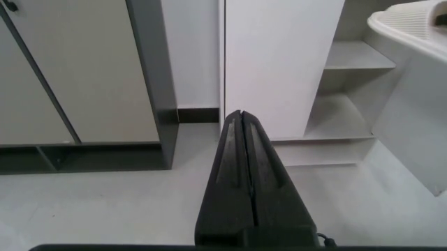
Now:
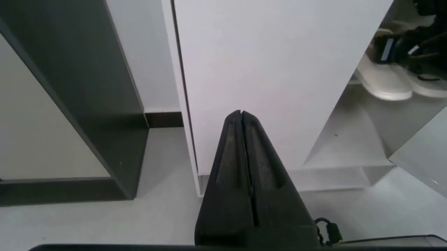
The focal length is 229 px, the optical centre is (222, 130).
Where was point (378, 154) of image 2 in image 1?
[362, 129]
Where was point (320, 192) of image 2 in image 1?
[320, 167]
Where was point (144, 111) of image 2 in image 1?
[178, 107]
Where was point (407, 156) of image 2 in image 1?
[381, 126]
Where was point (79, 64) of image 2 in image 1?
[152, 54]
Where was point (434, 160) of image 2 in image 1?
[398, 124]
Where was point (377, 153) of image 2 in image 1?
[360, 129]
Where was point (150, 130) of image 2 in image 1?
[180, 124]
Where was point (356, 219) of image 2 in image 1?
[351, 186]
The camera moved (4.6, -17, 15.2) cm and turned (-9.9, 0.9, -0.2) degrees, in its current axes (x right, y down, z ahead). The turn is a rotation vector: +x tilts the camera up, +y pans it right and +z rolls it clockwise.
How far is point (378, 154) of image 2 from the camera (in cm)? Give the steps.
In image 1: (362, 129)
Lens distortion: small
With the camera's turn undone = (362, 129) rotated by (9.9, -0.9, 0.2) degrees = (359, 90)
Disparity in y = 90 - 154 = -64 px
Pixels from centre = 90 - 130 = -40 px
Depth = (focal length * move down - pixels from centre * move ahead) / disparity = (229 * (-17) - (-40) * 15.2) / (-64) = (-3893 - (-608)) / (-64) = -3285 / (-64) = 51.3 cm
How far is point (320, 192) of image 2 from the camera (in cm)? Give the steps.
In image 1: (320, 167)
Lens distortion: small
With the camera's turn undone = (320, 167) rotated by (9.9, -0.9, 0.2) degrees = (314, 127)
Disparity in y = 127 - 192 = -65 px
Pixels from centre = 127 - 130 = -3 px
Depth = (focal length * move down - pixels from centre * move ahead) / disparity = (229 * (-17) - (-3) * 15.2) / (-65) = (-3893 - (-45.6)) / (-65) = -3847.4 / (-65) = 59.2 cm
